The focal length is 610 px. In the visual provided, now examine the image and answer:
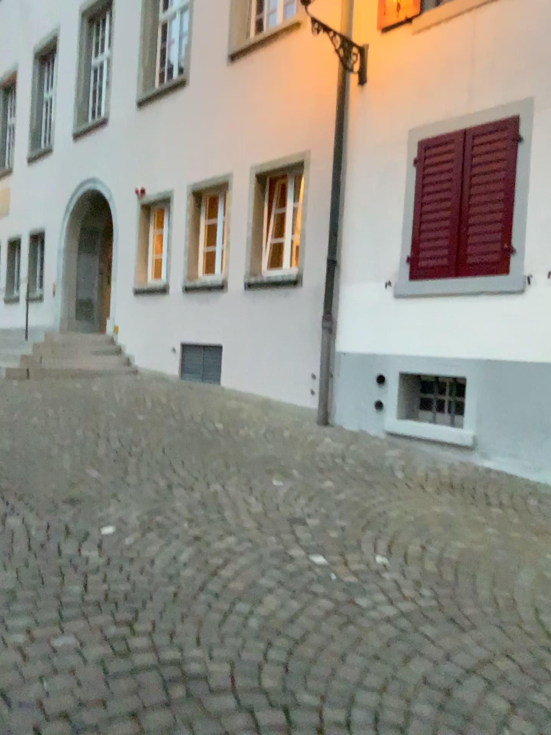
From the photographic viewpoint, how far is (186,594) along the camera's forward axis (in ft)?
9.36

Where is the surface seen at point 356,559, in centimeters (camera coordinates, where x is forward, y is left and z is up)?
(343, -46, -113)

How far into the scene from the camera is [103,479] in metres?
4.64

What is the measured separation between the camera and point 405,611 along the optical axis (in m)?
2.85

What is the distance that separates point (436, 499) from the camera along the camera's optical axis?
467 centimetres

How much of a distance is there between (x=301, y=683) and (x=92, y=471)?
3.06 meters

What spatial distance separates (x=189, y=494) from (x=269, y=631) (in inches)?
76.9

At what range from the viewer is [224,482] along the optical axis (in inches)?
187

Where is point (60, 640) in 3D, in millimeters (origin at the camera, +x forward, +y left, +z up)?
(2363, 831, -1090)

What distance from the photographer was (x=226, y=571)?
3150mm

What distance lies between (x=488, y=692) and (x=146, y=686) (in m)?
1.25

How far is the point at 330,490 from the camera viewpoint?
15.5ft

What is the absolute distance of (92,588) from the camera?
2830mm

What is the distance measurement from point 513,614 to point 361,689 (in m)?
1.06

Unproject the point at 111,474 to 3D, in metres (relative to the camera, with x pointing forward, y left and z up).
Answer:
(4.81, 1.28, -0.90)

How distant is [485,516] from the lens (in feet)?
14.1
